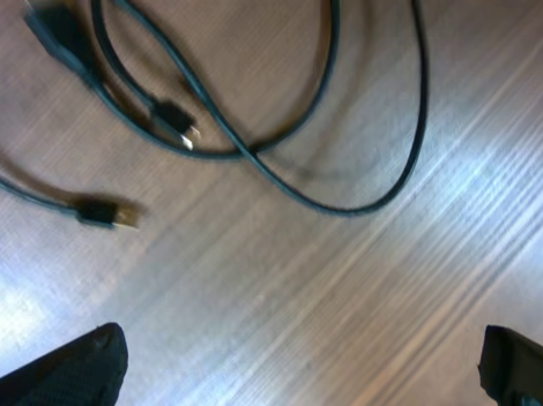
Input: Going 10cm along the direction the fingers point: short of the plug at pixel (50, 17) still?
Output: Yes
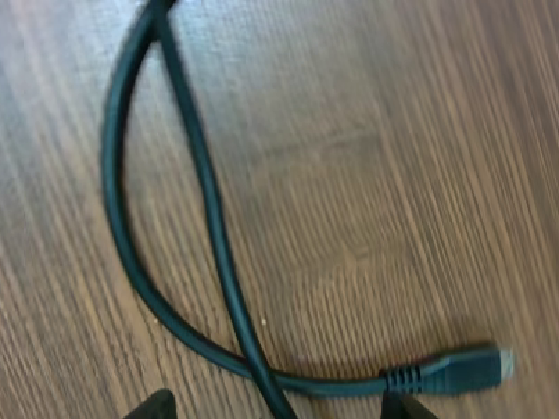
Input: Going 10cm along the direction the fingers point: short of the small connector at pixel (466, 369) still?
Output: No
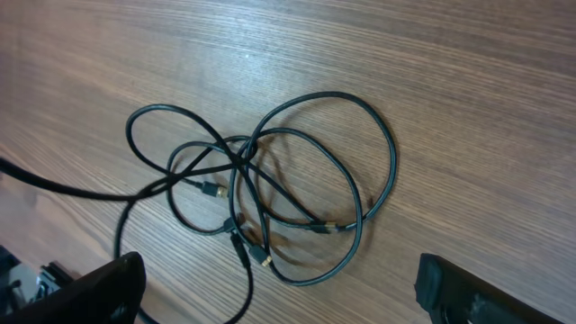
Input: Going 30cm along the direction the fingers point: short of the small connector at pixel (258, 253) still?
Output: No
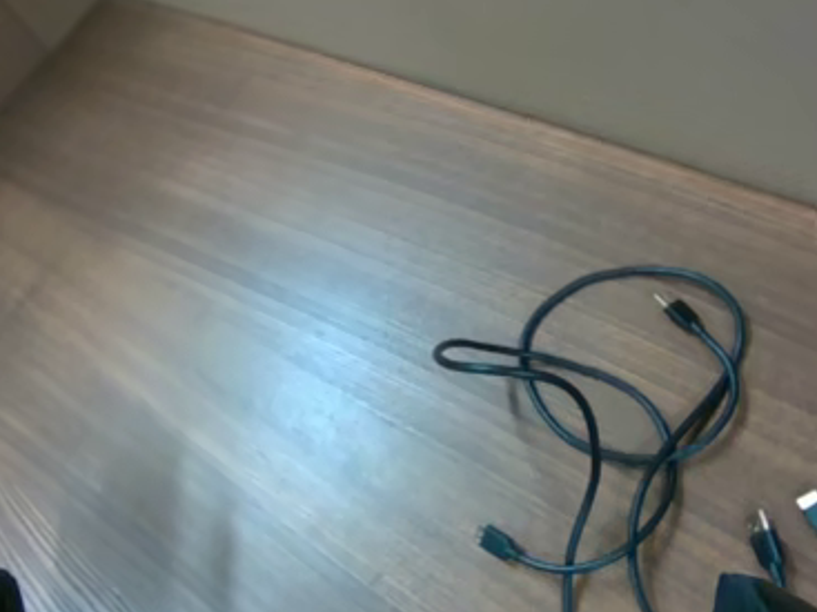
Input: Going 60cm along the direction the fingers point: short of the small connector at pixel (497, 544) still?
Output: No
